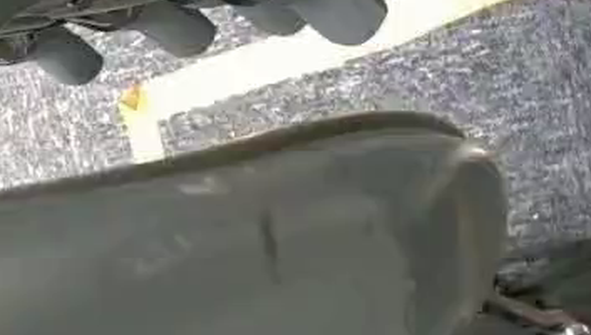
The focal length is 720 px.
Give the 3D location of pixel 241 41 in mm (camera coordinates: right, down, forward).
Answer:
(-58, -129, 753)

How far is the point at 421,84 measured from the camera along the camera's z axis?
0.684 m

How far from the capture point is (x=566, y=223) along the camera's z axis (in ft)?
2.128

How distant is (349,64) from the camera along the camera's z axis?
70.8cm

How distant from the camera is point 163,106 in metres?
0.806

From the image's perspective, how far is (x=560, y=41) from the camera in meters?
0.632

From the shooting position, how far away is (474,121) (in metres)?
0.668

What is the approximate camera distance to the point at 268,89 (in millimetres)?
749

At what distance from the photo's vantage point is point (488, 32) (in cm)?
65.4

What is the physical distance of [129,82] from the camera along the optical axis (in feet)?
2.670
